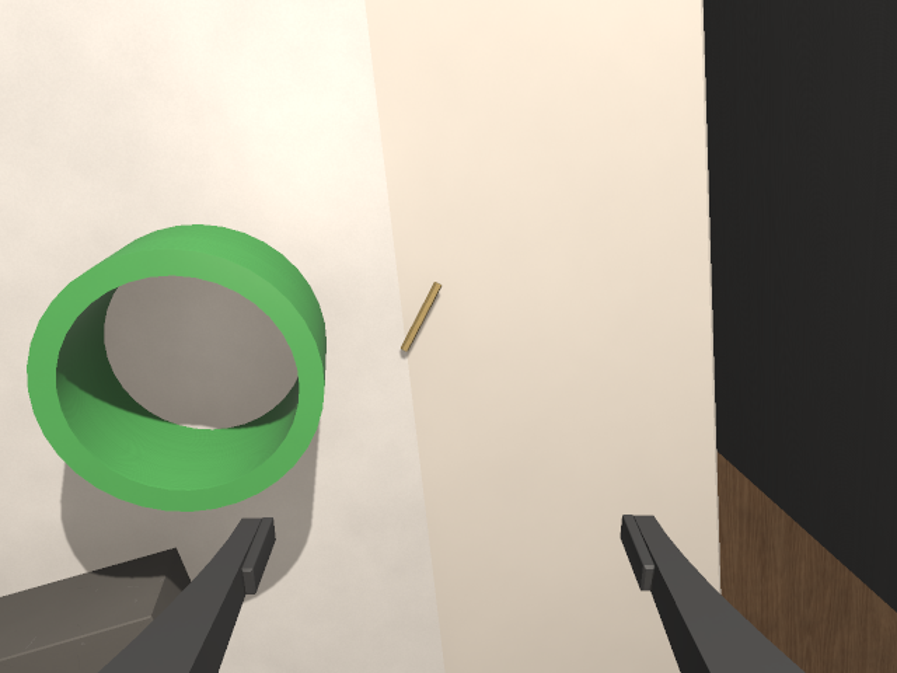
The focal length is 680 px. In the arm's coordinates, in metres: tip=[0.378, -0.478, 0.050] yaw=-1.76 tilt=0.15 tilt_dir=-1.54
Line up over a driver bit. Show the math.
Driver bit: at (421, 316)
Going straight down, the gripper lands at: (397, 338)
Gap right in the picture ≈ 0.010 m
Gap up in the picture ≈ 0.011 m
Picture right, in the arm's axes = (cos(yaw), sin(yaw)) = (cos(-1.76), sin(-1.76)) = (-0.188, -0.982)
Picture up, in the arm's axes = (-sin(yaw), cos(yaw)) = (0.982, -0.188)
Move = gap right · picture right + gap up · picture up = 0.010 · (-0.188, -0.982) + 0.011 · (0.982, -0.188) = (0.009, -0.012) m
Goal = tip + move = (0.378, -0.478) + (0.009, -0.012) = (0.387, -0.490) m
Length of the move = √(0.009² + (-0.012)²) = 0.015 m
Lined up before the move (within 0.02 m)? 0.015 < 0.02, so yes
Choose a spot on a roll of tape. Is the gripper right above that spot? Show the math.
Roll of tape: at (150, 442)
Going straight down, the gripper lands at: (397, 338)
Gap right in the picture ≈ -0.095 m
Gap up in the picture ≈ -0.028 m
Picture right, in the arm's axes = (cos(yaw), sin(yaw)) = (cos(-1.76), sin(-1.76)) = (-0.188, -0.982)
Picture up, in the arm's axes = (-sin(yaw), cos(yaw)) = (0.982, -0.188)
Move = gap right · picture right + gap up · picture up = -0.095 · (-0.188, -0.982) + (-0.028) · (0.982, -0.188) = (-0.010, 0.099) m
Goal = tip + move = (0.378, -0.478) + (-0.010, 0.099) = (0.368, -0.379) m
Length of the move = √((-0.010)² + 0.099²) = 0.100 m
Lined up (within 0.02 m)? 0.100 ≥ 0.02, so no
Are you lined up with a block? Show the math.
Block: at (87, 614)
Going straight down, the gripper lands at: (397, 338)
Gap right in the picture ≈ -0.125 m
Gap up in the picture ≈ -0.095 m
Picture right, in the arm's axes = (cos(yaw), sin(yaw)) = (cos(-1.76), sin(-1.76)) = (-0.188, -0.982)
Picture up, in the arm's axes = (-sin(yaw), cos(yaw)) = (0.982, -0.188)
Move = gap right · picture right + gap up · picture up = -0.125 · (-0.188, -0.982) + (-0.095) · (0.982, -0.188) = (-0.070, 0.141) m
Goal = tip + move = (0.378, -0.478) + (-0.070, 0.141) = (0.308, -0.337) m
Length of the move = √((-0.070)² + 0.141²) = 0.157 m
Lined up (within 0.02 m)? 0.157 ≥ 0.02, so no
